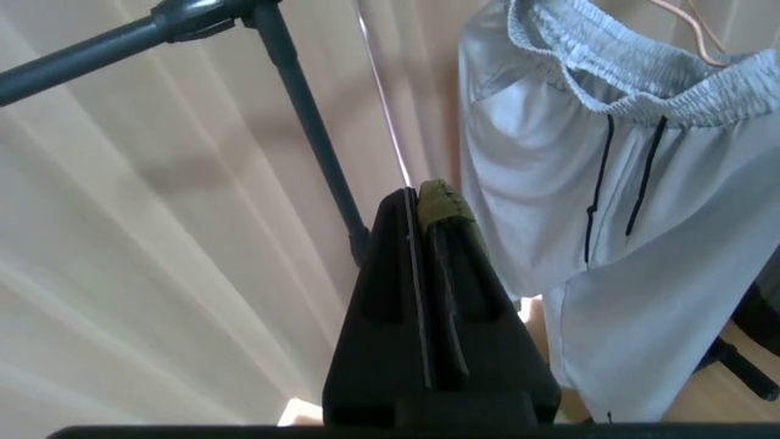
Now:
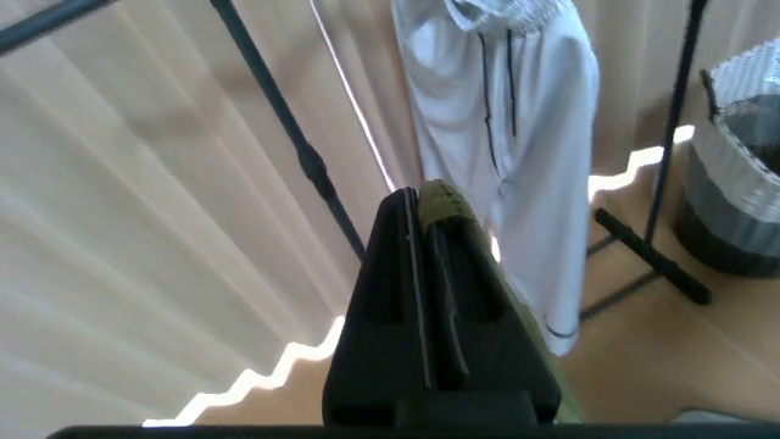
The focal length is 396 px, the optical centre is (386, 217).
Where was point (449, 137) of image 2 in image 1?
[512, 208]
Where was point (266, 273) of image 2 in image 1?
[279, 338]
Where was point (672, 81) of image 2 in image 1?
hidden
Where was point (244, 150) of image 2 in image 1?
[273, 208]
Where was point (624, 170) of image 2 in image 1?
hidden
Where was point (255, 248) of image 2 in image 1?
[270, 311]
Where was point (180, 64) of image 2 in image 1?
[211, 110]
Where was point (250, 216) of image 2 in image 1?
[270, 278]
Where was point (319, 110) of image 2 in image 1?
[365, 167]
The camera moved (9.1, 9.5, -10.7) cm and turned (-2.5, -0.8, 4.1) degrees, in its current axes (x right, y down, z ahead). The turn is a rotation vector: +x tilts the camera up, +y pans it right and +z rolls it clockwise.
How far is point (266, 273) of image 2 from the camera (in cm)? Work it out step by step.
Same point in image 1: (279, 338)
Lens distortion: small
Without the rotation = (279, 338) rotated by (2.5, 0.8, -4.1) degrees = (294, 326)
Disparity in y = 326 - 273 = 53 px
Pixels from centre = 326 - 217 = 109 px
Depth = (focal length × move down - pixels from centre × move ahead) / disparity = (396 × 9.5 - 109 × (-10.7)) / 53 = (3762 - (-1166.3)) / 53 = 4928.3 / 53 = 93.0 cm
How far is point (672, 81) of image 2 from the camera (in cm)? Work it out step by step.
Same point in image 1: hidden, so can't triangulate
Depth by eye ≈ 104.8 cm
